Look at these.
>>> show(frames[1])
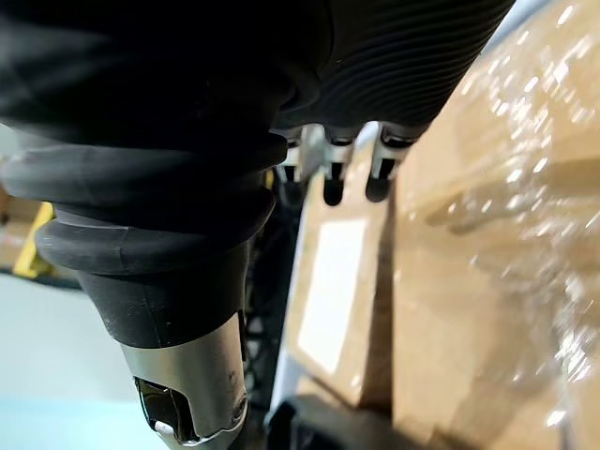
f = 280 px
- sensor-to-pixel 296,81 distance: 6.2 centimetres
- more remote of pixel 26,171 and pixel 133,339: pixel 133,339
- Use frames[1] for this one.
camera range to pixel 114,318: 7.3 centimetres
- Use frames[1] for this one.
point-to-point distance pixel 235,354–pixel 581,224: 17.3 centimetres
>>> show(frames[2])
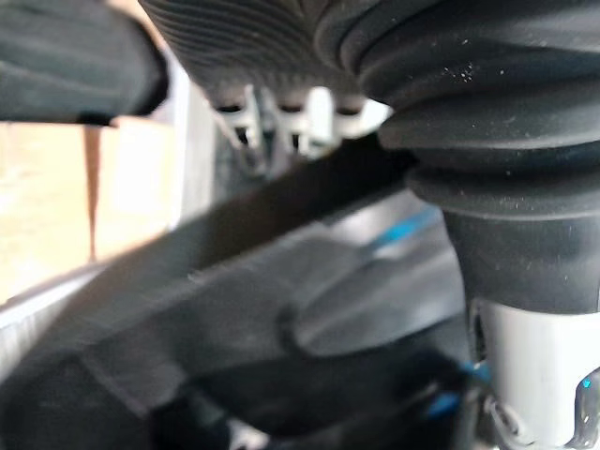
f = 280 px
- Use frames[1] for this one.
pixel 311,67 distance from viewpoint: 6.2 centimetres
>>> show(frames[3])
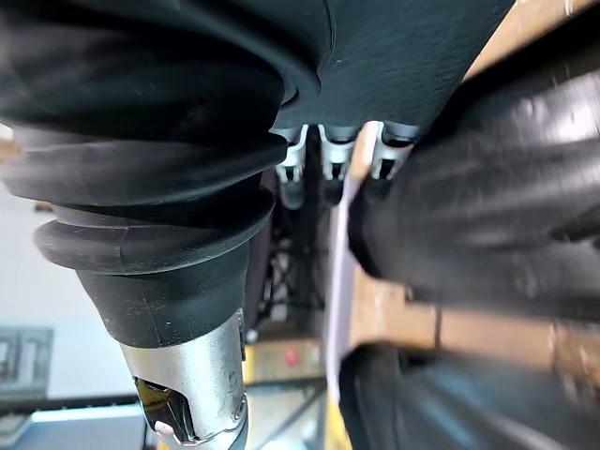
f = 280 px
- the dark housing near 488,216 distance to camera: 16.2 centimetres
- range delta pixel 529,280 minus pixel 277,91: 8.1 centimetres
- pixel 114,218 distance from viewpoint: 5.6 centimetres
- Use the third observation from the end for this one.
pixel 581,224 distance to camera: 13.7 centimetres
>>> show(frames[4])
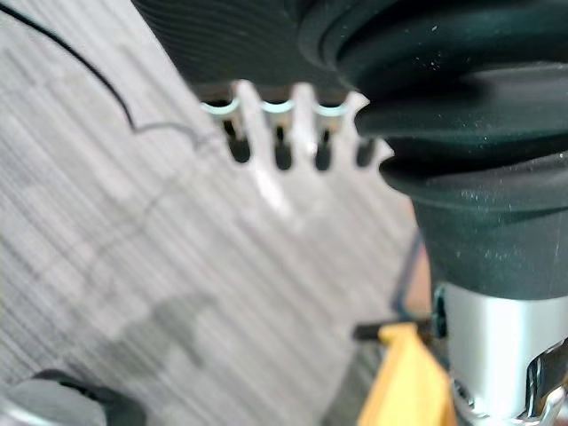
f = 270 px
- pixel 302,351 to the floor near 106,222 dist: 53.5 centimetres
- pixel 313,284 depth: 77.9 centimetres
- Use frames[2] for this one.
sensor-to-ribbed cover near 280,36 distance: 7.2 centimetres
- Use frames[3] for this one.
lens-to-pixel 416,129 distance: 10.2 centimetres
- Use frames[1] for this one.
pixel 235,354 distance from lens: 9.7 centimetres
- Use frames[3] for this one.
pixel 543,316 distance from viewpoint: 13.7 centimetres
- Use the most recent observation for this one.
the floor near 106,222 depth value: 54.1 centimetres
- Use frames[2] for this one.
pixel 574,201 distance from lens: 5.4 centimetres
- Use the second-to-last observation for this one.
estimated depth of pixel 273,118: 6.4 centimetres
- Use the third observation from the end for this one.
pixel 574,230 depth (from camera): 7.2 centimetres
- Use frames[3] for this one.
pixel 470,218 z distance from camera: 17.1 centimetres
